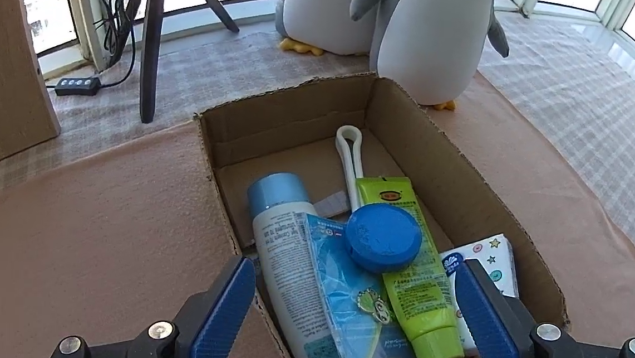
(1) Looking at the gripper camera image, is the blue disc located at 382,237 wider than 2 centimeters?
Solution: yep
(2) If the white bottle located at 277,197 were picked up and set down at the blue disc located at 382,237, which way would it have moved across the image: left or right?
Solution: right
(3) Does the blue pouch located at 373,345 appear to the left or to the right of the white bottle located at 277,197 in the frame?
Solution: right
